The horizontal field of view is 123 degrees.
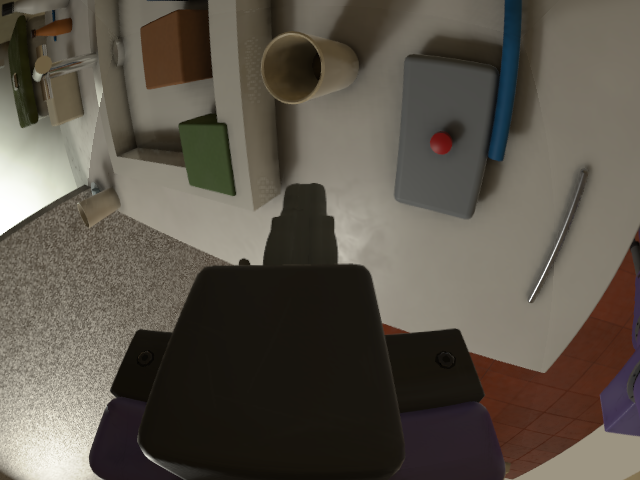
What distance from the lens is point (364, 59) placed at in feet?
0.81

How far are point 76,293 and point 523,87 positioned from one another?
1.25 m

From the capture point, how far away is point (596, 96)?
152 millimetres

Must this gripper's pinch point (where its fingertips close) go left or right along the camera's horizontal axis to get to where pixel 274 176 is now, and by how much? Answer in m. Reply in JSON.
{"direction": "left", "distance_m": 0.048}

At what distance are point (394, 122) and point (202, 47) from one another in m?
0.24

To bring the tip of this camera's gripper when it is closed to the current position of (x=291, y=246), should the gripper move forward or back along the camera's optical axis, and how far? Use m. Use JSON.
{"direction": "back", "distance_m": 0.056}

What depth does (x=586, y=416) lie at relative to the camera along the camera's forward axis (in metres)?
1.22

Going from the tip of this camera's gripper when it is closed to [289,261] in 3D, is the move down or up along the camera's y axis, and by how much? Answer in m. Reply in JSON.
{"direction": "down", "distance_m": 0.032}

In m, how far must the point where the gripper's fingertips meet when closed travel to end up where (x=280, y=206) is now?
0.23

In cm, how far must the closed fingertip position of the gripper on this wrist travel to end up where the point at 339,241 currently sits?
21.3

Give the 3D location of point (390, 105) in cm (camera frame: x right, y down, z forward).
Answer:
(6.7, -12.8, 25.9)

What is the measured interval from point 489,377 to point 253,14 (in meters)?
2.00

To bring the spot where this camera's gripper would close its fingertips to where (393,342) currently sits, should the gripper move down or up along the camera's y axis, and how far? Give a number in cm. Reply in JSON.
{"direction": "down", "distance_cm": 4.7}

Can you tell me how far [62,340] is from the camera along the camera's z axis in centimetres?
76.0

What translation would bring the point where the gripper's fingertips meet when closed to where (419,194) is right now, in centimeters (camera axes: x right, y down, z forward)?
(9.9, -1.7, 9.3)

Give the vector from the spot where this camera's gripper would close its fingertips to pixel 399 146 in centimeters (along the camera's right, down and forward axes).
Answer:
(7.8, -5.9, 8.3)

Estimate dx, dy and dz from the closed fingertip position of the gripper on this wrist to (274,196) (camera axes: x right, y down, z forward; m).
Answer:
(-0.050, -0.031, 0.206)

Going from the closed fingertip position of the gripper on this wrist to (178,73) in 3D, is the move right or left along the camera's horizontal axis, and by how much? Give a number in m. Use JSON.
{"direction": "left", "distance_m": 0.151}

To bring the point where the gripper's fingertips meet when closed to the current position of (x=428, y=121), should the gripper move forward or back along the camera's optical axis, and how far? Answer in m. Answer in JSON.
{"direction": "forward", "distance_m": 0.056}

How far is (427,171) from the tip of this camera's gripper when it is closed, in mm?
134
